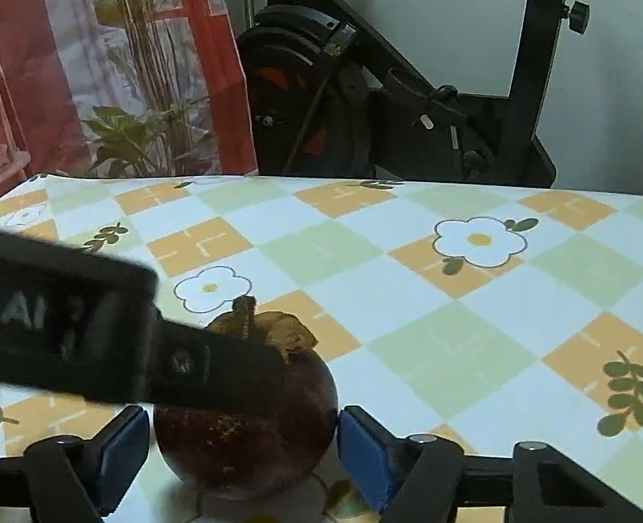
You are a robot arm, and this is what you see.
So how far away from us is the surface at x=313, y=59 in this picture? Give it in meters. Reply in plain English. It's about 0.985 meters away.
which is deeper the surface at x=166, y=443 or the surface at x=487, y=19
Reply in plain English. That's the surface at x=487, y=19.
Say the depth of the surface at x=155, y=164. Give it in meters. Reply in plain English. It's 0.932 meters away.
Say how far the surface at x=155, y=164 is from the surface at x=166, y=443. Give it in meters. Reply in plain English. Roughly 0.890 meters in a straight line.
